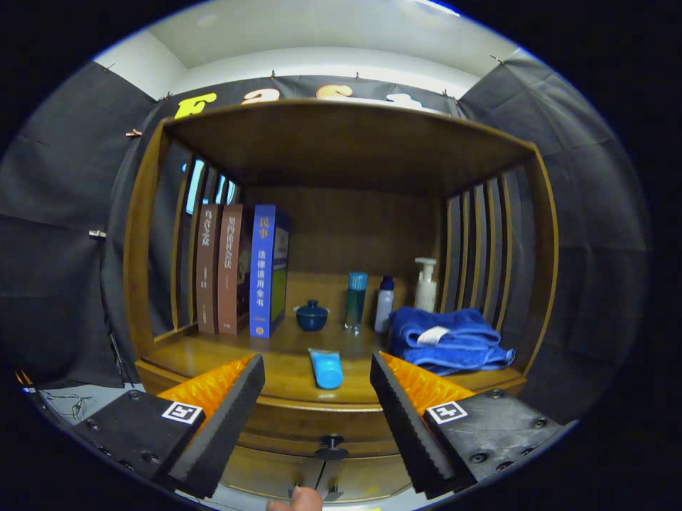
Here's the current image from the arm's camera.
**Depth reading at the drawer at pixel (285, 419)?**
18.7 cm

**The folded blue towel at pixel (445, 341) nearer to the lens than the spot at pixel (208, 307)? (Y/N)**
Y

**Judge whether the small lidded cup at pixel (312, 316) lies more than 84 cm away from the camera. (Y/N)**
N

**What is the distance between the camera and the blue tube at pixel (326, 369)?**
23.4 cm

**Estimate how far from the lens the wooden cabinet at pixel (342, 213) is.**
55.0 cm

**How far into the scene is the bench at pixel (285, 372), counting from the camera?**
25.8 cm

